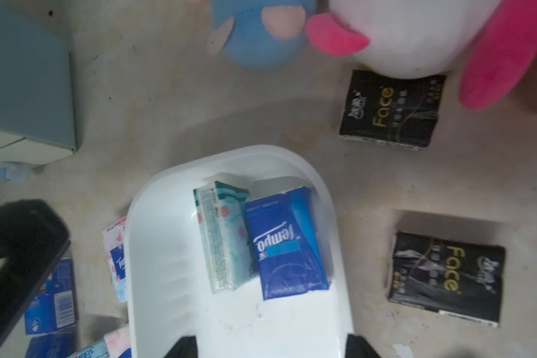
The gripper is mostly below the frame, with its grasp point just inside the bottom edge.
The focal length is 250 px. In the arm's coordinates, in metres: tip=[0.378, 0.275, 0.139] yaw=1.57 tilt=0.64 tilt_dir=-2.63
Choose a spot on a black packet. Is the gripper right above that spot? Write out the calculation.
Black packet: at (391, 107)
Spot straight below the gripper: (302, 299)
Offset right in the picture ≈ 0.059 m
Offset up in the picture ≈ 0.123 m
Picture right, in the arm's axes = (cos(yaw), sin(yaw)) = (cos(1.57), sin(1.57)) = (0.001, 1.000)
Picture up, in the arm's axes = (-sin(yaw), cos(yaw)) = (-1.000, 0.001)
Move = offset right × picture right + offset up × picture up = 0.059 × (0.001, 1.000) + 0.123 × (-1.000, 0.001) = (-0.123, 0.059) m
New position = tip + move = (0.378, 0.275) + (-0.123, 0.059) = (0.255, 0.334) m
Length of the move = √((-0.123)² + 0.059²) = 0.136 m
Lined up (within 0.02 m)? 0.136 ≥ 0.02, so no
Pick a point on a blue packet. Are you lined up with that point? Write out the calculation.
Blue packet: at (293, 273)
Spot straight below the gripper: (302, 299)
Offset right in the picture ≈ -0.006 m
Offset up in the picture ≈ 0.016 m
Picture right, in the arm's axes = (cos(yaw), sin(yaw)) = (cos(1.57), sin(1.57)) = (0.001, 1.000)
Picture up, in the arm's axes = (-sin(yaw), cos(yaw)) = (-1.000, 0.001)
Move = offset right × picture right + offset up × picture up = -0.006 × (0.001, 1.000) + 0.016 × (-1.000, 0.001) = (-0.016, -0.006) m
New position = tip + move = (0.378, 0.275) + (-0.016, -0.006) = (0.362, 0.269) m
Length of the move = √((-0.016)² + (-0.006)²) = 0.017 m
Lined up (within 0.02 m)? 0.017 < 0.02, so yes
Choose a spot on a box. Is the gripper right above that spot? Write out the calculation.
Box: at (50, 314)
Spot straight below the gripper: (302, 299)
Offset right in the picture ≈ -0.282 m
Offset up in the picture ≈ -0.043 m
Picture right, in the arm's axes = (cos(yaw), sin(yaw)) = (cos(1.57), sin(1.57)) = (0.001, 1.000)
Picture up, in the arm's axes = (-sin(yaw), cos(yaw)) = (-1.000, 0.001)
Move = offset right × picture right + offset up × picture up = -0.282 × (0.001, 1.000) + (-0.043) × (-1.000, 0.001) = (0.043, -0.282) m
New position = tip + move = (0.378, 0.275) + (0.043, -0.282) = (0.421, -0.007) m
Length of the move = √(0.043² + (-0.282)²) = 0.285 m
Lined up (within 0.02 m)? 0.285 ≥ 0.02, so no
